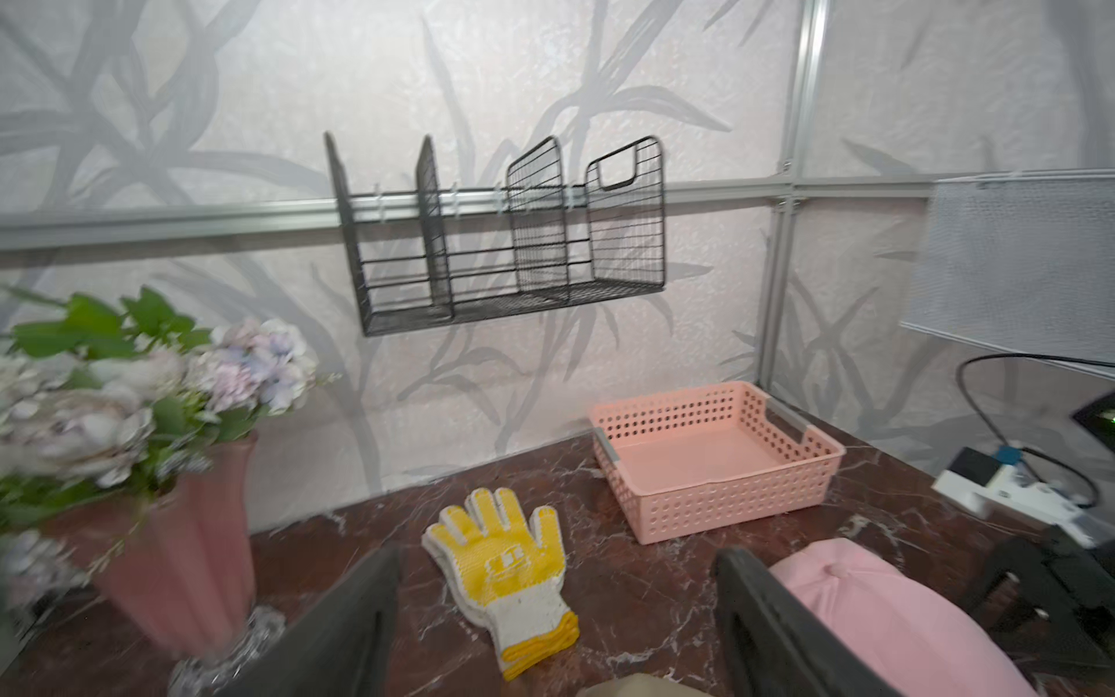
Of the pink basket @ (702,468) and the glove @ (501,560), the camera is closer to the glove.
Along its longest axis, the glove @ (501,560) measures 9 inches.
